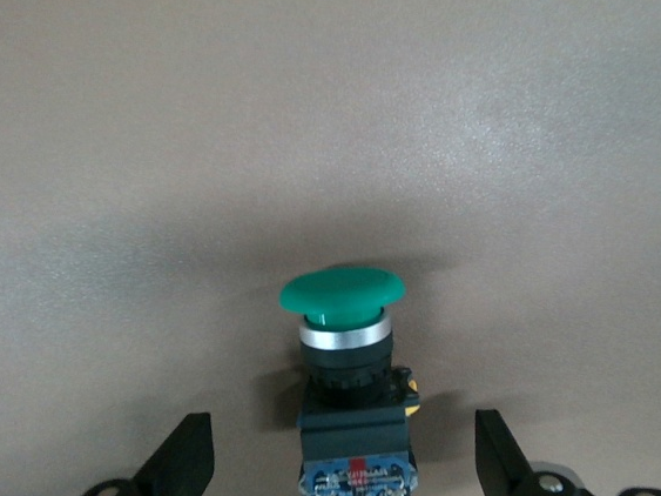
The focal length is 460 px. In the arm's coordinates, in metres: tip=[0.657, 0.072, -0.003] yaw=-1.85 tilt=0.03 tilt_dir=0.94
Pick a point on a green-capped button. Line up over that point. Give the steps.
Green-capped button: pixel (348, 382)
Spot straight below the gripper: (343, 420)
Offset right in the image ≈ 0.002 m
Offset up in the image ≈ 0.020 m
Image right, in the arm's axes = (cos(yaw), sin(yaw)) = (cos(-1.85), sin(-1.85)) = (-0.276, -0.961)
Image up, in the arm's axes = (-sin(yaw), cos(yaw)) = (0.961, -0.276)
Move = offset right × image right + offset up × image up = 0.002 × (-0.276, -0.961) + 0.020 × (0.961, -0.276) = (0.019, -0.007) m
Target = tip + move = (0.657, 0.072) + (0.019, -0.007) = (0.676, 0.065) m
Distance to move = √(0.019² + (-0.007)²) = 0.02025 m
Lined up before the move (within 0.02 m)? 0.02025 ≥ 0.02, so no
